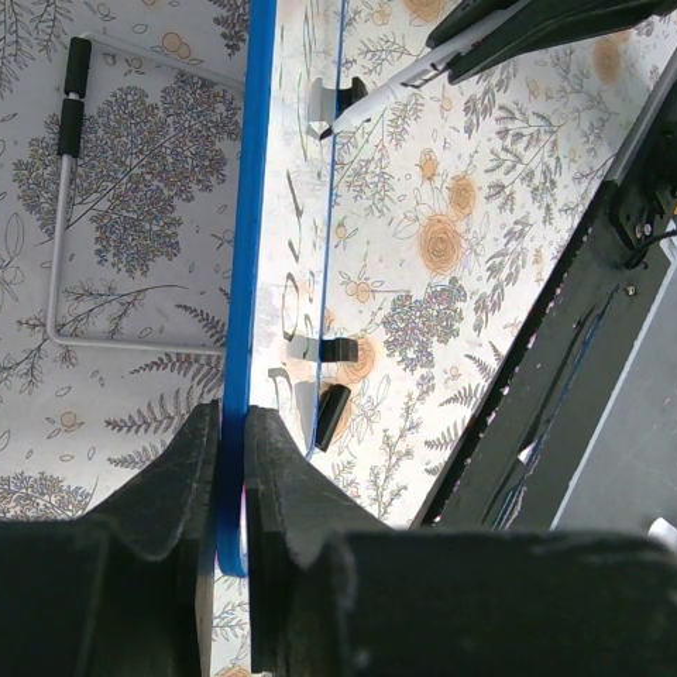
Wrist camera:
If we only count the gripper's forward direction, how far is the marker from the fingertips?
Answer:
15.8 cm
Does the hand's line of travel pass the marker at a distance of 4 cm or less?
Answer:
No
